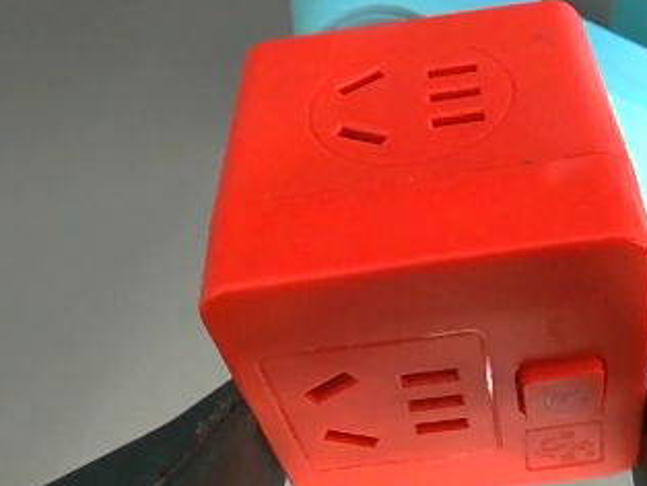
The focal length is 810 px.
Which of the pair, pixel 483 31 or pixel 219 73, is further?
pixel 219 73

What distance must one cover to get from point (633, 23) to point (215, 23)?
0.379 ft

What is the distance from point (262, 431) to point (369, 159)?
0.044 meters

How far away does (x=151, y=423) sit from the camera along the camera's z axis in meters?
0.247

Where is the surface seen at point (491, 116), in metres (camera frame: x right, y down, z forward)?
(0.024, -0.018, 0.111)

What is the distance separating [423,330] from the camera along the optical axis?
0.345 feet

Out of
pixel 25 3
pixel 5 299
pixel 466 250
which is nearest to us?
pixel 466 250

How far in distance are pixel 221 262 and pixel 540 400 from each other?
0.050 meters

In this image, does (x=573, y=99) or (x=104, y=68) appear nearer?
(x=573, y=99)

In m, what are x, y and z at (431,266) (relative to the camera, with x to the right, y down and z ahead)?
(0.013, 0.003, 0.098)

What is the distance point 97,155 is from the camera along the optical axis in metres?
0.214

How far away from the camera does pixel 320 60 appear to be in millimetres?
127

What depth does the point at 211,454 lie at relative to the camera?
0.103 meters

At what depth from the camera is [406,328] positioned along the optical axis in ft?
0.343

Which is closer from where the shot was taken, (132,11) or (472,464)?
(472,464)

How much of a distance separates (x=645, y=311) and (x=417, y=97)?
4.4 centimetres

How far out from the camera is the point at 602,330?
104mm

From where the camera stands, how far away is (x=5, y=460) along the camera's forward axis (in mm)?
240

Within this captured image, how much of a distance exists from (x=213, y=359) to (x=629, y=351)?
0.156m

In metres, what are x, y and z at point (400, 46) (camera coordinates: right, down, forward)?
(0.012, -0.030, 0.125)

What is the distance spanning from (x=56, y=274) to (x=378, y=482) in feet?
0.407

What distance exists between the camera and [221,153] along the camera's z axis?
0.221 m

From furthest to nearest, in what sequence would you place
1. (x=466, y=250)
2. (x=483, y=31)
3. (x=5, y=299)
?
(x=5, y=299) > (x=483, y=31) > (x=466, y=250)
